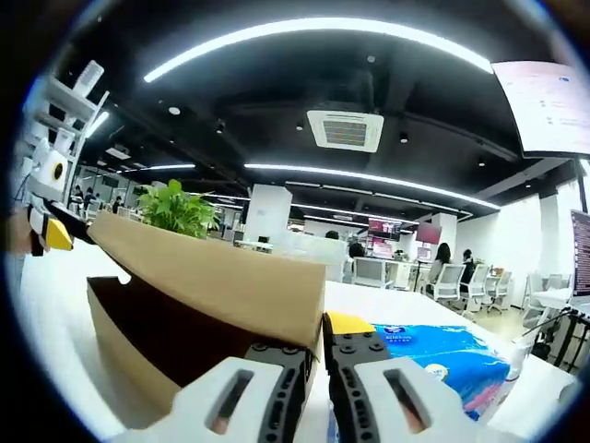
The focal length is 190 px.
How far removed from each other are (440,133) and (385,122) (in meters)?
0.840

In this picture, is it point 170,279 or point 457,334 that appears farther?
point 457,334

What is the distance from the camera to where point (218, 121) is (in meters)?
2.658

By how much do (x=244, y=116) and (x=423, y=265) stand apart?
409.1cm

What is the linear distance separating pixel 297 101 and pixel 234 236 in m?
4.087

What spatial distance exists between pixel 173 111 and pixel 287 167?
2611 millimetres

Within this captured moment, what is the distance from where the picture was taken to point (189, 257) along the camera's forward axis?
3.76 inches

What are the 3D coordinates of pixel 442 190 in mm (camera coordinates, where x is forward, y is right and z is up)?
(3675, 3066, 783)

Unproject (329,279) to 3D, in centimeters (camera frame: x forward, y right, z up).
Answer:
(109.2, 11.3, -31.7)

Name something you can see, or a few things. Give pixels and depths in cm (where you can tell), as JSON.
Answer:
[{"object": "blue plastic package", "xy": [442, 360], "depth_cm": 9.0}, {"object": "open shoe box", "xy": [138, 355]}, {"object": "lid", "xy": [212, 277], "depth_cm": 8.7}, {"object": "counter", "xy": [387, 300], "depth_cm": 73.3}]

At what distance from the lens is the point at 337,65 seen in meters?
1.508

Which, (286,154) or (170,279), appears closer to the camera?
(170,279)

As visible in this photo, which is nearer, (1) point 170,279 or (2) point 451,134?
(1) point 170,279

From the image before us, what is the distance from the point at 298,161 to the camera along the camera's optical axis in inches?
150.32

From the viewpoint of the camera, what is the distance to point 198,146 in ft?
11.250

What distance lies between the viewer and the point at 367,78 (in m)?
1.615

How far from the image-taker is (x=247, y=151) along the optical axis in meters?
3.626

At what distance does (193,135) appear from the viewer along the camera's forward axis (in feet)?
9.924
